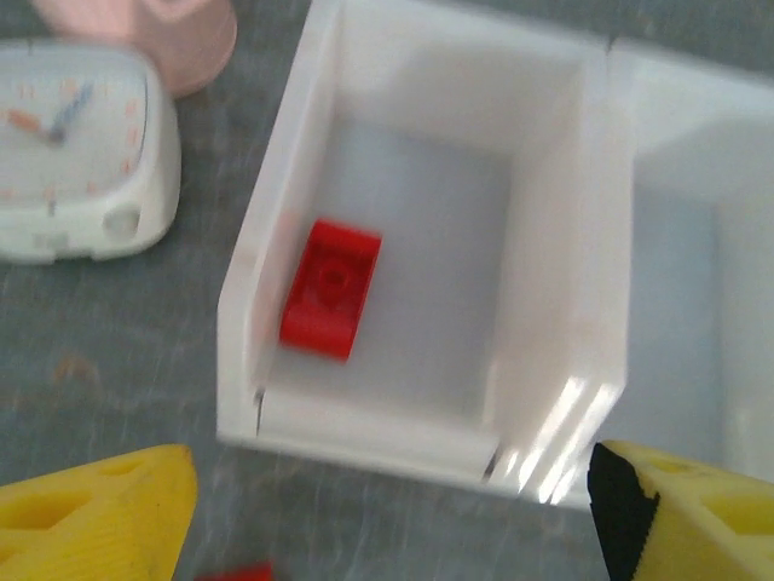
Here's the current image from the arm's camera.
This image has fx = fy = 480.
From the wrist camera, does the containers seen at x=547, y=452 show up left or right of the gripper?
right

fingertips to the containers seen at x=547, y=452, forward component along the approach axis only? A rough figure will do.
6 centimetres

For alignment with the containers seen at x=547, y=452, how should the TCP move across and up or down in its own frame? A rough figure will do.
right 6 centimetres, then down 6 centimetres

